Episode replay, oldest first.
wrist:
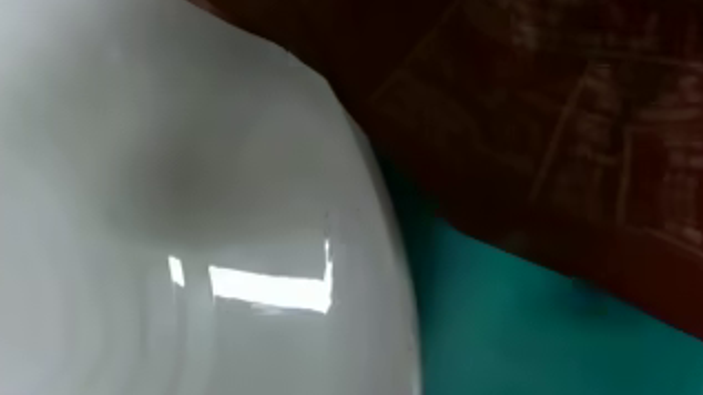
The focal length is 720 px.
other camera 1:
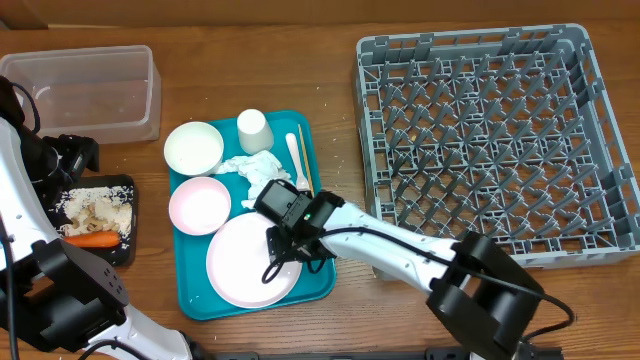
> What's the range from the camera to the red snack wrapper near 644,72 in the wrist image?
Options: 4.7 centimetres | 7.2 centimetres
7.2 centimetres
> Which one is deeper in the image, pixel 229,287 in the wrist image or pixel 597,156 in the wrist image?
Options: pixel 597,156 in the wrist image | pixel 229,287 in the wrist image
pixel 229,287 in the wrist image
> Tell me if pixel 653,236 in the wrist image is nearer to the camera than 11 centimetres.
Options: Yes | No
Yes
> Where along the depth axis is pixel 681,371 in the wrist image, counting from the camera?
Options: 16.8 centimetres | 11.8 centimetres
11.8 centimetres
